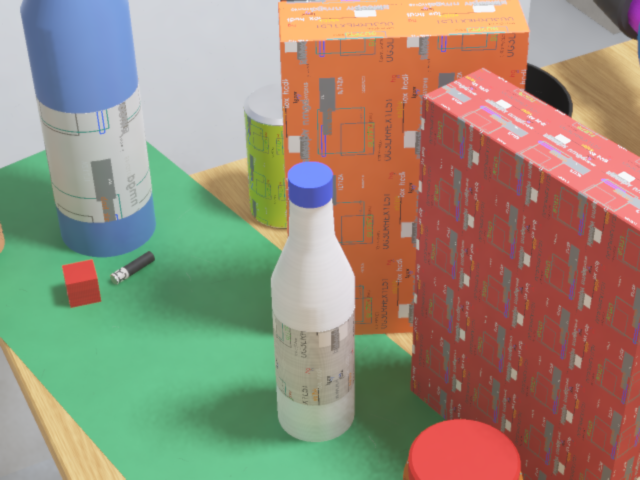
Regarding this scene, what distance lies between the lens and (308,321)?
0.90 meters

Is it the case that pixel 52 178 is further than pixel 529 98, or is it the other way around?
pixel 52 178

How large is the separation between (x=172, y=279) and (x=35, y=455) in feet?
2.62

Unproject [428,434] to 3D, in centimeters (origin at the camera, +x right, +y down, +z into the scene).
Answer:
(7.1, 12.7, 83.0)

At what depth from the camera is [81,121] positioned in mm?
1058

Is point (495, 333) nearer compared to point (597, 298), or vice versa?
point (597, 298)

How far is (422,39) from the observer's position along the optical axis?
890 millimetres

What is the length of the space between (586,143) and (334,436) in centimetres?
31.9

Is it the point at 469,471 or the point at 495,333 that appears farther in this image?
the point at 495,333

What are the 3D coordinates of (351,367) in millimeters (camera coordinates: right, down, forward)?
(23, 95, 949)

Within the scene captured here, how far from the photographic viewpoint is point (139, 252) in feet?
3.79

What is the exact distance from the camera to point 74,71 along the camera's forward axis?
3.372 feet

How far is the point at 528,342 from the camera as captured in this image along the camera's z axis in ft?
2.82

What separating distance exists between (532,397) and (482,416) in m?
0.07

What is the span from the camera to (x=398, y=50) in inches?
35.22

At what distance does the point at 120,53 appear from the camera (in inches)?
40.96

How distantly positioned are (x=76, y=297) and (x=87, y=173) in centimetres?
10.7
